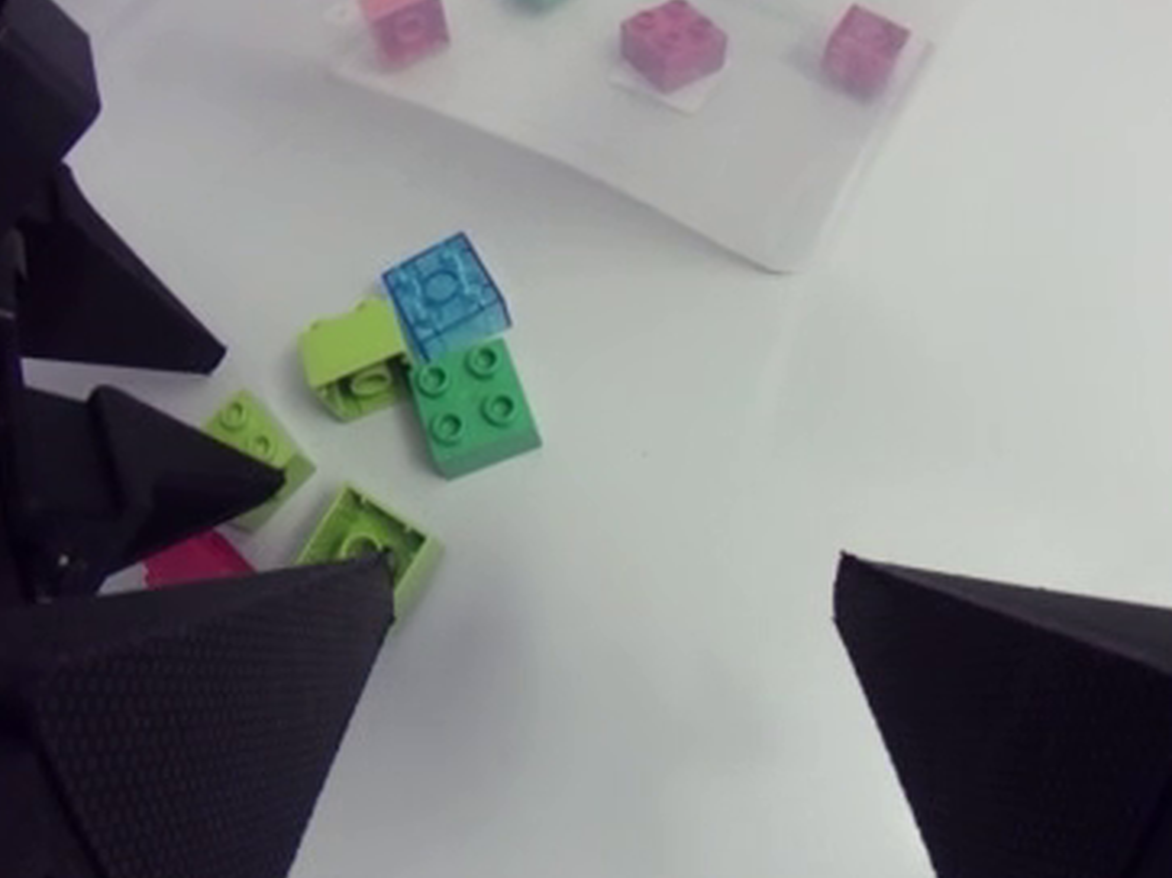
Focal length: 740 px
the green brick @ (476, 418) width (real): 30 millimetres
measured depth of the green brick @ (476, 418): 212 millimetres
